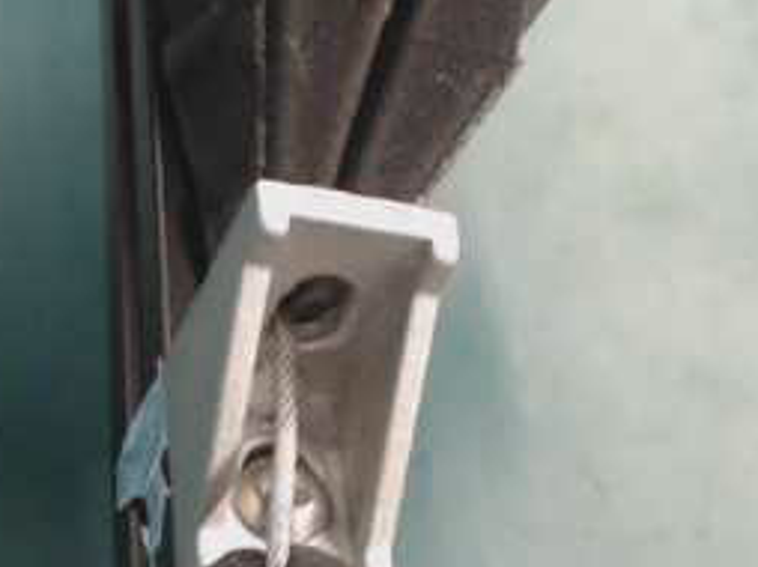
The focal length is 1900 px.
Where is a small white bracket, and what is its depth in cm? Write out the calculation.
Location: (350, 270)
Endpoints: (165, 364), (417, 416)
Size in the image = sqrt((417 - 165)**2 + (416 - 364)**2) = 257 px
Real size ~ 2.5 cm
Depth = focal length * real size / size in the image = 1900 * 2.5 / 257 = 18.5 cm
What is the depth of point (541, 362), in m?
0.255
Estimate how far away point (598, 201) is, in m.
0.276
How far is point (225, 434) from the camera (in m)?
0.168
